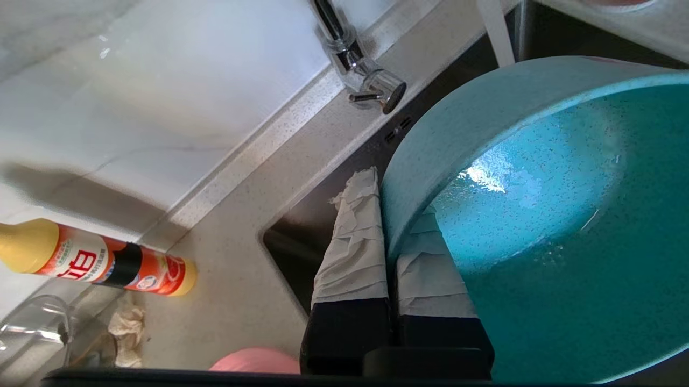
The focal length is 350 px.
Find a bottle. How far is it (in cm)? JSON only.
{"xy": [46, 249], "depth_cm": 33.0}
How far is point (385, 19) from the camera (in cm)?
49.1
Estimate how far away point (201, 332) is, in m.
0.461
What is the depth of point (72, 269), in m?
0.354
